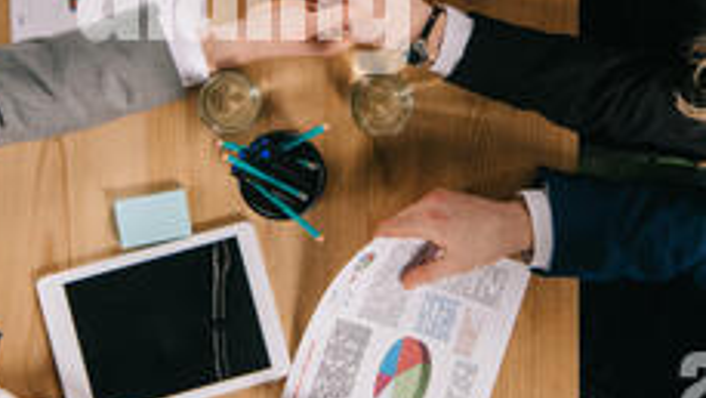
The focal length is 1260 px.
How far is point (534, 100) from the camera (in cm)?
131.5
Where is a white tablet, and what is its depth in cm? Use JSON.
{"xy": [164, 325], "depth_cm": 133.8}
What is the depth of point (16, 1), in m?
1.343
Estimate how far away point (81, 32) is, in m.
1.329
